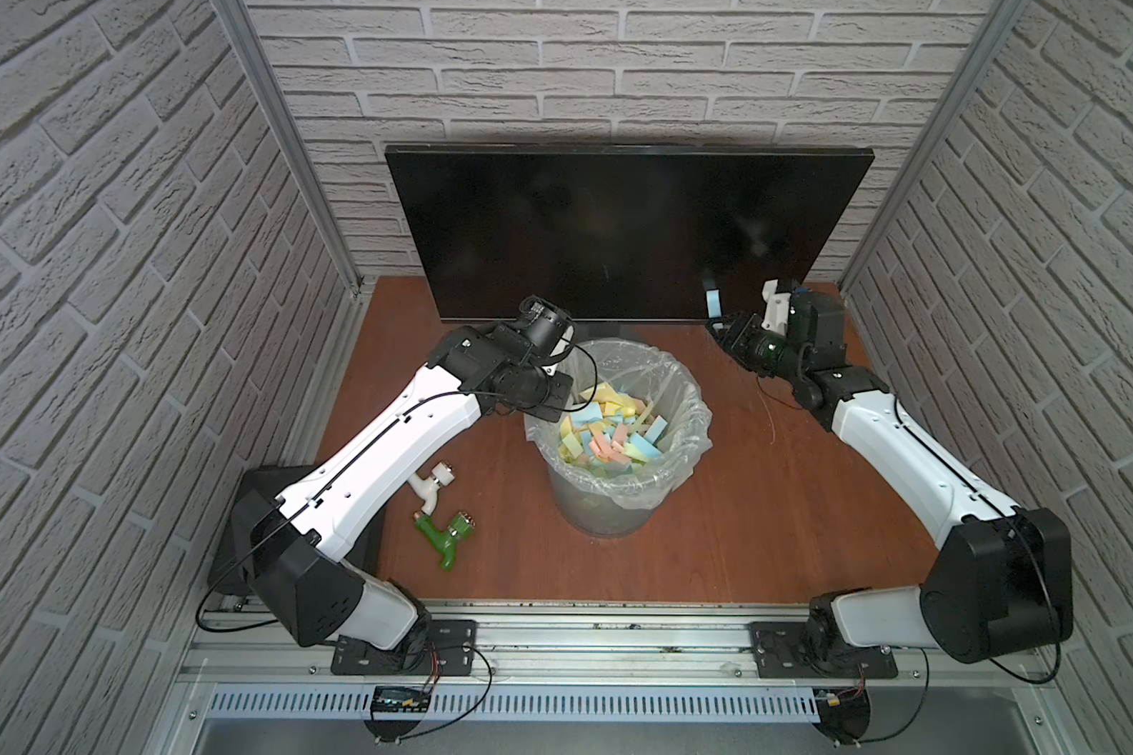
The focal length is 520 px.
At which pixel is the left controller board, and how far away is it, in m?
(384, 698), 0.734 m
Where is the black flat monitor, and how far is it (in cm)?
(621, 233), 97.7 cm
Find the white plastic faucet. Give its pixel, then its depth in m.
(425, 488), 0.896 m
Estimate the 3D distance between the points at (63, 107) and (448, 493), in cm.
70.3
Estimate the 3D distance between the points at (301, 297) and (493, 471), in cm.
53.2
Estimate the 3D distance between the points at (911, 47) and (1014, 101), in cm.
17.8
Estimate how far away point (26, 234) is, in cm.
50.9
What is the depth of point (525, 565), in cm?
83.4
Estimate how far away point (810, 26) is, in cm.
83.2
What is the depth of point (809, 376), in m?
0.636
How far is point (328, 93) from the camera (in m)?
0.920
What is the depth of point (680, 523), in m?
0.877
